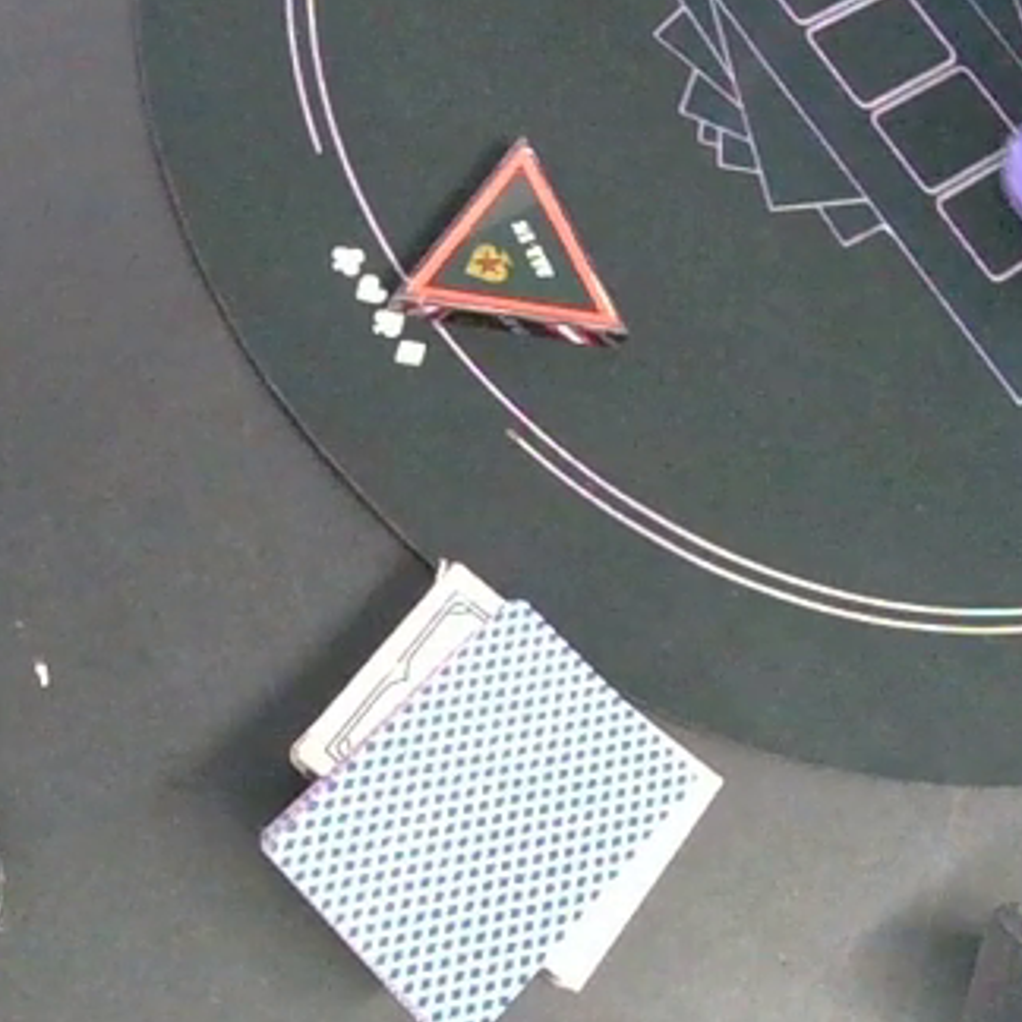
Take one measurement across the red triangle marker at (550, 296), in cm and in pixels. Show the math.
Physical size ~ 5.5 cm
Endpoints: (456, 222), (607, 341)
Size in the image = sqrt((607 - 456)**2 + (341 - 222)**2) = 192 px
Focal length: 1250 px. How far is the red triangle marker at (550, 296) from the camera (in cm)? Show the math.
Distance = focal length * physical size / size in the image = 1250 * 5.5 / 192 = 35.8 cm
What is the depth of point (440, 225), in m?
0.364
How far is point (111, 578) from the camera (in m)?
0.322
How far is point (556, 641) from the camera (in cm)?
30.0
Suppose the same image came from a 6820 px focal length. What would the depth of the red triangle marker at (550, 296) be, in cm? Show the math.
Distance = focal length * physical size / size in the image = 6820 * 5.5 / 192 = 195.4 cm
